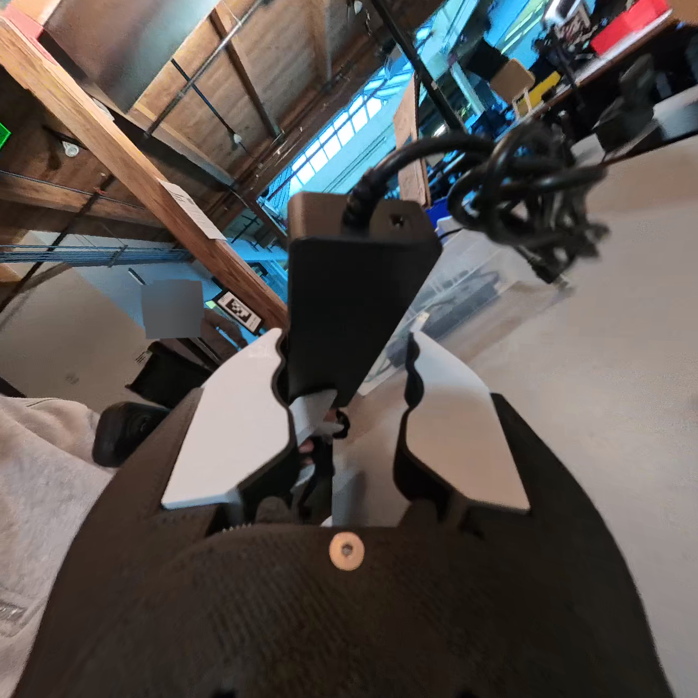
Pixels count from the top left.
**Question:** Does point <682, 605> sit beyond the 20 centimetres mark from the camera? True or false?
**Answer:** false

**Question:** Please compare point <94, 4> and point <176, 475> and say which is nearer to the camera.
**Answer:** point <176, 475>

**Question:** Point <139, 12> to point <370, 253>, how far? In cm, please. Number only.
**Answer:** 271.1

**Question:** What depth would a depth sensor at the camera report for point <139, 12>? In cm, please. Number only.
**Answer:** 165.1

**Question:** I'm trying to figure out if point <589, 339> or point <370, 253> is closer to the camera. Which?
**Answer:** point <370, 253>

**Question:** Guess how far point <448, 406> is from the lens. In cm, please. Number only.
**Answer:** 8.7

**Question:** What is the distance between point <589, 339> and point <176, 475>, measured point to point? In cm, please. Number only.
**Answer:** 28.6

